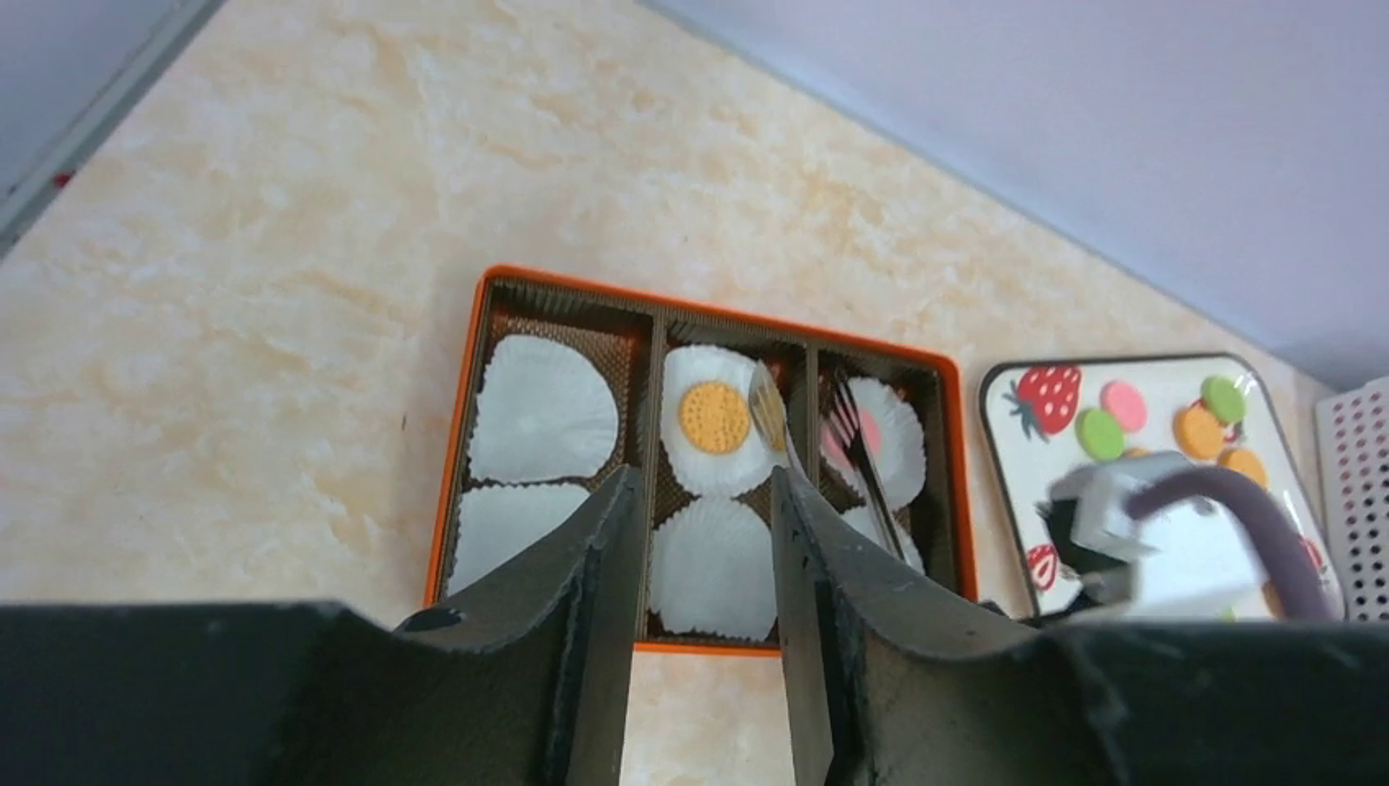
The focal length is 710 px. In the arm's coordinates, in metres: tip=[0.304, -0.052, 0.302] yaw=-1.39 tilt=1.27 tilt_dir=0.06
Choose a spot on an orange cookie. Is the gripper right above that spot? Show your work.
Orange cookie: pixel (713, 416)
Spot straight below the gripper: (519, 604)
Offset right in the image ≈ 0.109 m
Offset up in the image ≈ 0.119 m
Image right, in the arm's axes = (cos(yaw), sin(yaw)) = (cos(-1.39), sin(-1.39)) = (0.180, -0.984)
Image up, in the arm's axes = (-sin(yaw), cos(yaw)) = (0.984, 0.180)
Move = offset right × image right + offset up × image up = 0.109 × (0.180, -0.984) + 0.119 × (0.984, 0.180) = (0.137, -0.086) m
Goal = tip + move = (0.304, -0.052) + (0.137, -0.086) = (0.441, -0.138) m
Distance to move = √(0.137² + (-0.086)²) = 0.162 m
Lined up (within 0.02 m)? 0.162 ≥ 0.02, so no
